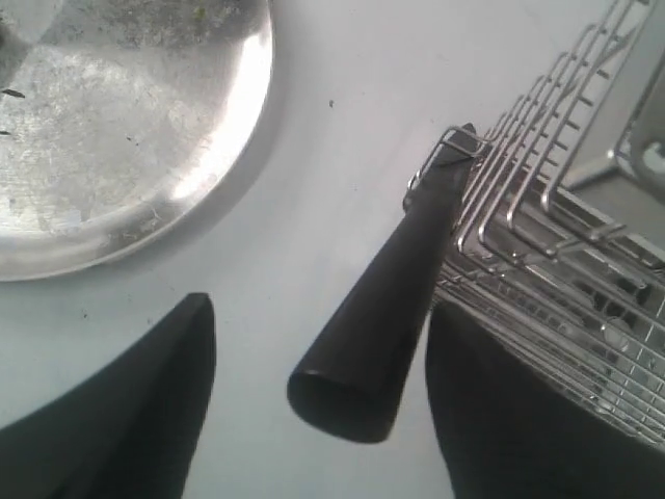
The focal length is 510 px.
the depth at the point at (452, 72), in cm? 31.6 centimeters
the depth at the point at (408, 96), in cm? 31.0 centimeters
the depth at the point at (128, 404), in cm? 7.6 centimeters
the depth at the point at (506, 37), in cm? 32.6 centimeters
